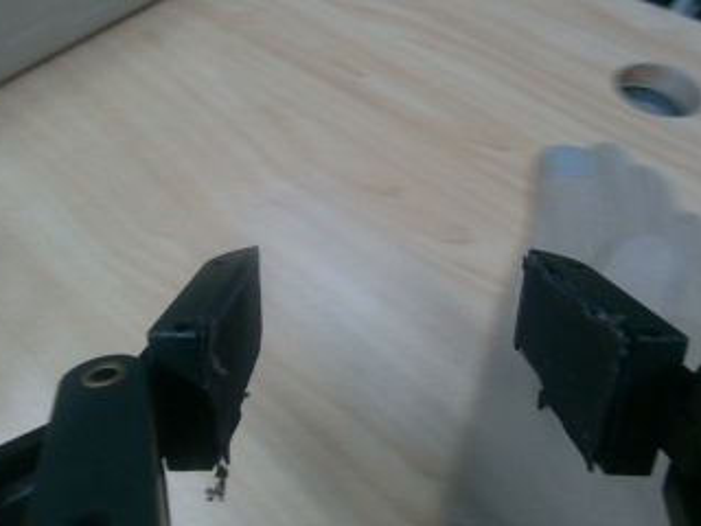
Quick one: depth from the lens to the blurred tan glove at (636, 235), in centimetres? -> 22.2 cm
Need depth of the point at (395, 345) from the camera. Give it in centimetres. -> 19.4 cm
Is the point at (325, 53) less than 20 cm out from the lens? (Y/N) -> N
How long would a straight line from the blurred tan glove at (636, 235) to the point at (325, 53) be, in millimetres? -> 206 mm
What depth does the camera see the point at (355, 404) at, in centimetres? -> 18.1 cm
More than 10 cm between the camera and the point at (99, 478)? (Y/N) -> N
